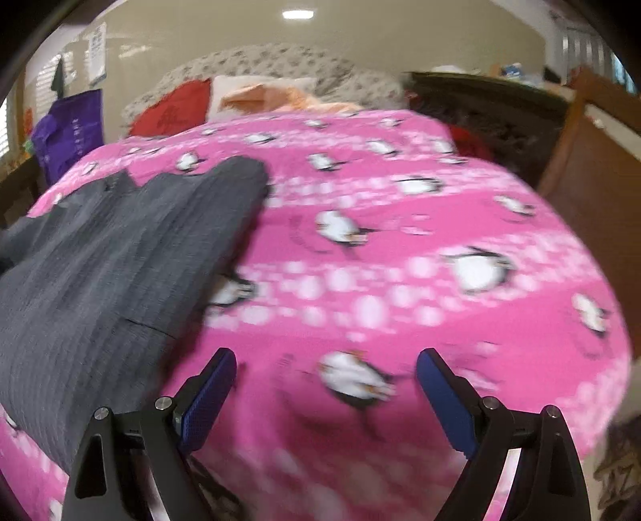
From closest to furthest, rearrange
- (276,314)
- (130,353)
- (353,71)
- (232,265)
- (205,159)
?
(130,353)
(276,314)
(232,265)
(205,159)
(353,71)

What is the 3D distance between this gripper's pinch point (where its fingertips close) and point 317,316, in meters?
0.026

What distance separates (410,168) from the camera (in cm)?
28.0

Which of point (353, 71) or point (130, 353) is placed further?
point (353, 71)

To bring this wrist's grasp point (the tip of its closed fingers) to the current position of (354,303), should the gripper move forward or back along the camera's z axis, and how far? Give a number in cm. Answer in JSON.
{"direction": "forward", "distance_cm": 2.7}

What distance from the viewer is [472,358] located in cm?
11.4

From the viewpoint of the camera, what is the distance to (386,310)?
0.150 m

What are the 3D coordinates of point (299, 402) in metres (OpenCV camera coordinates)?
(-0.012, 0.059, 0.112)

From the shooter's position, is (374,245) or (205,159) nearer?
(374,245)

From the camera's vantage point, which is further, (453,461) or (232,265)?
(232,265)

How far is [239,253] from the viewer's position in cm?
19.1

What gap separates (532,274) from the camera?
0.136 metres

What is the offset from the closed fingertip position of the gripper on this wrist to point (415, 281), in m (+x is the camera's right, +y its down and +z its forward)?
(0.062, -0.037, 0.034)

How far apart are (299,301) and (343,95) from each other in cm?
96.4

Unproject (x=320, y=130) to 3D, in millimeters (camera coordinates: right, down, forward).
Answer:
(-6, -246, 344)

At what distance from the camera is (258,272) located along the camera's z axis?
177 mm

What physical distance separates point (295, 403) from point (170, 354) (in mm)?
81

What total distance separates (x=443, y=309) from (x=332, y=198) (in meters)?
0.161

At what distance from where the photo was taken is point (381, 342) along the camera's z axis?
134 millimetres

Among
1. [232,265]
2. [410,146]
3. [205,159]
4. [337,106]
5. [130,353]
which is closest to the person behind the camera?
[130,353]

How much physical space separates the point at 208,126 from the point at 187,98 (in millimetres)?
540

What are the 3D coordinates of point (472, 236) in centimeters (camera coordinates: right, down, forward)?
(12.3, -3.9, 17.7)

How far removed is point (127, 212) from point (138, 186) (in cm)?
8.0

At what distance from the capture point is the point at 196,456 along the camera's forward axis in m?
0.086

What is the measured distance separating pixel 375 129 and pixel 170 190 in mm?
345

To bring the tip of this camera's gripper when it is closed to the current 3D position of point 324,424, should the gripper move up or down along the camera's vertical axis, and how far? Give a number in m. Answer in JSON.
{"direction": "down", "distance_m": 0.031}

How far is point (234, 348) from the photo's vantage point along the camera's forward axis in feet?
0.431
